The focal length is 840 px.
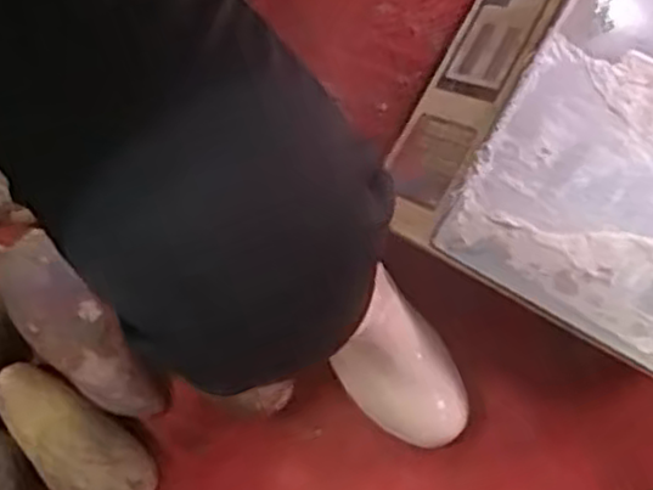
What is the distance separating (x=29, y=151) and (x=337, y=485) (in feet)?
1.567

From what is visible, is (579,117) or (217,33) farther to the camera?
(579,117)

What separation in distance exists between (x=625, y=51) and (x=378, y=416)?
0.364m

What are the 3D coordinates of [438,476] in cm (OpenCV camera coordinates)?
(9.8, 19.6, 74.6)

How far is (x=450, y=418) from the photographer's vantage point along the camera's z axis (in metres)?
0.705

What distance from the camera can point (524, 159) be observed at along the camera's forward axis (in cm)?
64.6

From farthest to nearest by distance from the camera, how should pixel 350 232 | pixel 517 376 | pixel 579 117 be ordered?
pixel 517 376 > pixel 579 117 > pixel 350 232

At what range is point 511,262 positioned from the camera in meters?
0.645

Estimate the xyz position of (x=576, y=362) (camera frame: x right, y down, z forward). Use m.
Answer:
(0.222, 0.102, 0.741)

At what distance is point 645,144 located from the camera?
64.2cm

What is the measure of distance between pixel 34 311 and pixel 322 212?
418 mm

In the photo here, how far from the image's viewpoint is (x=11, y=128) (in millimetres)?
374

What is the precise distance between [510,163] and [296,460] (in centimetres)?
32.2

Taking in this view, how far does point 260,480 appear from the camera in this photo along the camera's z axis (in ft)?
2.491

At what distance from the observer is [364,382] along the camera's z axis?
0.707 meters

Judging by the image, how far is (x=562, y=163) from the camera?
0.644 metres

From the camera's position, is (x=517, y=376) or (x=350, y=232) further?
(x=517, y=376)

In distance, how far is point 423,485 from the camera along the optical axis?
0.747 meters

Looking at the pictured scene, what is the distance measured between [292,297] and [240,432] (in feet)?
1.403

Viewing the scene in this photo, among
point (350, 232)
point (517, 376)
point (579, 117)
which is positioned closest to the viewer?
point (350, 232)

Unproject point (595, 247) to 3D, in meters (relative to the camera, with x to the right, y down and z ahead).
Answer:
(0.209, 0.001, 0.641)

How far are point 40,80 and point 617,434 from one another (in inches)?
22.25
